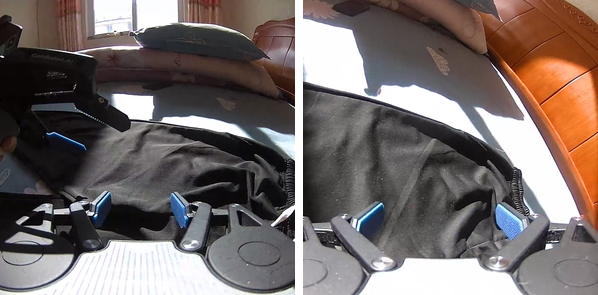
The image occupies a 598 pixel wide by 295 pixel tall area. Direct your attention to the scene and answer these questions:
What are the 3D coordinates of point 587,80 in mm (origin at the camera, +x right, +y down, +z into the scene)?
(629, -316, 704)

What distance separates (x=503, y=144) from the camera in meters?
0.474

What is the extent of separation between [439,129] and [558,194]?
50.9 centimetres

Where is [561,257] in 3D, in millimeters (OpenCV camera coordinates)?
(39, 37, 52)

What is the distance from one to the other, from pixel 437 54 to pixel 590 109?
0.680 m

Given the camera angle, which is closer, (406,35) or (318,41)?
(318,41)

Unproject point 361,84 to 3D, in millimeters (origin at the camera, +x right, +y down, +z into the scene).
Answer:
(-134, -97, 266)

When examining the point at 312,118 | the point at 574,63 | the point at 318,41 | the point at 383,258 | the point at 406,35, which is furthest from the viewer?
the point at 574,63

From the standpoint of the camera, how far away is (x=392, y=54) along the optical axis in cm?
37.1

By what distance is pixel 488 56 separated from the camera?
36.99 inches

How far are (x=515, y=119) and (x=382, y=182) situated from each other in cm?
54.7

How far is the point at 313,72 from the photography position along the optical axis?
21.6cm

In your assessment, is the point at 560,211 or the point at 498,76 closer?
the point at 560,211

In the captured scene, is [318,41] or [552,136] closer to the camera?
[318,41]

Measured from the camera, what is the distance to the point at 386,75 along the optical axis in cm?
31.8

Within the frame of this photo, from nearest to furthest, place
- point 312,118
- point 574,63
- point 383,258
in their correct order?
point 383,258 < point 312,118 < point 574,63

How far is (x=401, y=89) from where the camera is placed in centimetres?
32.3

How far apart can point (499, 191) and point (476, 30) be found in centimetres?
78.8

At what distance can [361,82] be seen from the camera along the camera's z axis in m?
0.268

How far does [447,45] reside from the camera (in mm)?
638

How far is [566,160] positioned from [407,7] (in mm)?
885

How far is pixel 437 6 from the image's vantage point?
62.4cm

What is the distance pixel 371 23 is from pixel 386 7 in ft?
0.686
